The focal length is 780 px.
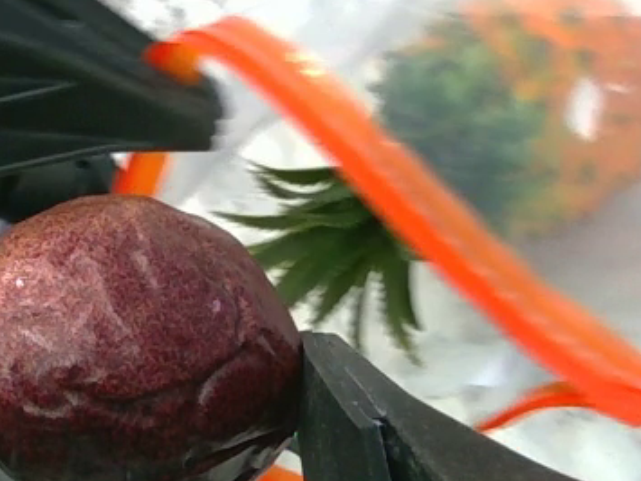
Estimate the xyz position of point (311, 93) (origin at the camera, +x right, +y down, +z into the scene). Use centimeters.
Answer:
(-0.3, -3.2, 17.4)

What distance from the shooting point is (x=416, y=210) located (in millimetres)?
181

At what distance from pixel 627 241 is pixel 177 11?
13.79 inches

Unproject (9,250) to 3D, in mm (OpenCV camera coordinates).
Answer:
(-51, 2, 121)

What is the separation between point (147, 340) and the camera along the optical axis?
11.3 centimetres

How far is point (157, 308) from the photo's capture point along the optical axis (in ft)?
0.38

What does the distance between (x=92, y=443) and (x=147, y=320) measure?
0.02m

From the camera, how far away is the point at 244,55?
0.17 m

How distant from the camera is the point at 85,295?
0.373ft

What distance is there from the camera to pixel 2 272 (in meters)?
0.12

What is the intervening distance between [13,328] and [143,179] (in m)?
0.10

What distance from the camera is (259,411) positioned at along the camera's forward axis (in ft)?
0.40

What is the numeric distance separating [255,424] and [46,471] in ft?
0.11

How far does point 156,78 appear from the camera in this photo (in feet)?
0.59

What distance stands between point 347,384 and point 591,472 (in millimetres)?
251

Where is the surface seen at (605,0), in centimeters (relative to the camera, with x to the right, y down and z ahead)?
(12.5, -10.7, 37.9)

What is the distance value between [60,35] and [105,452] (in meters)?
0.10

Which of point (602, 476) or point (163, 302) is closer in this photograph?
point (163, 302)

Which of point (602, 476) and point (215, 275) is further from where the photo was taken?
point (602, 476)

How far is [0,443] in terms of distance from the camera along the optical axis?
11.5cm
